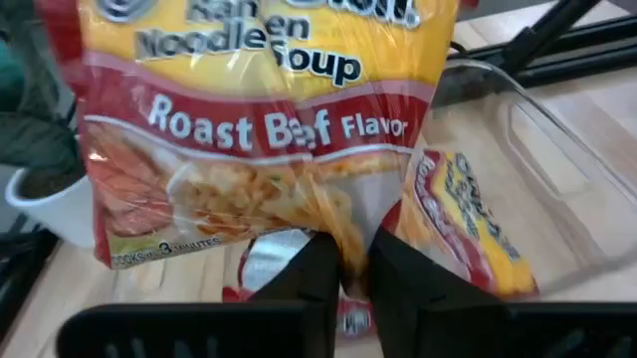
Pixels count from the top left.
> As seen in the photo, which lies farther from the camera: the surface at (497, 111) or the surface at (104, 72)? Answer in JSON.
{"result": "surface at (497, 111)"}
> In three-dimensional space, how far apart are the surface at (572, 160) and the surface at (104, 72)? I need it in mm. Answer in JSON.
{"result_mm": 350}
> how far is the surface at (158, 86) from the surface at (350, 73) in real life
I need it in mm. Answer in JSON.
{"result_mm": 54}
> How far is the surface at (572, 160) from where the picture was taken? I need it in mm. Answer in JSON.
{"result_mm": 288}
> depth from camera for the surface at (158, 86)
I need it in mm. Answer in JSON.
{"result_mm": 90}
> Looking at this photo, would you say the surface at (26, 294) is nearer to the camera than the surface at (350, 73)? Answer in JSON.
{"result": false}
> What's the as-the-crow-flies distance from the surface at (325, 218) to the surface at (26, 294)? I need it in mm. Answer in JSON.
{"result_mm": 379}
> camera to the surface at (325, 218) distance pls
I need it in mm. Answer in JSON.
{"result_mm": 92}
